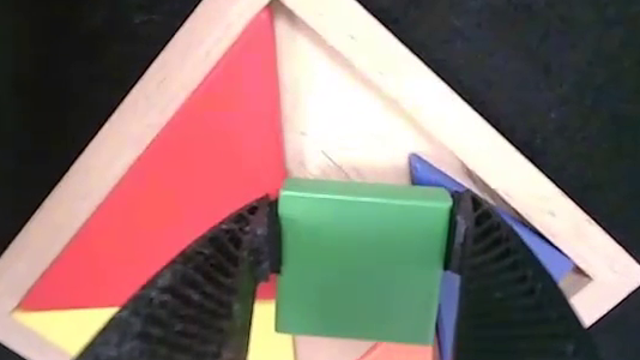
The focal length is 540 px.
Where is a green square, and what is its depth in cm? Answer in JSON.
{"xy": [364, 261], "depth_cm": 12.0}
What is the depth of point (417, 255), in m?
0.12
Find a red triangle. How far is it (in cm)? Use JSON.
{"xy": [181, 186], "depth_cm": 12.5}
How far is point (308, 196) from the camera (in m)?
0.12
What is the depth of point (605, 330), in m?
0.15
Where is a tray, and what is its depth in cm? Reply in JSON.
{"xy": [434, 108], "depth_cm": 12.4}
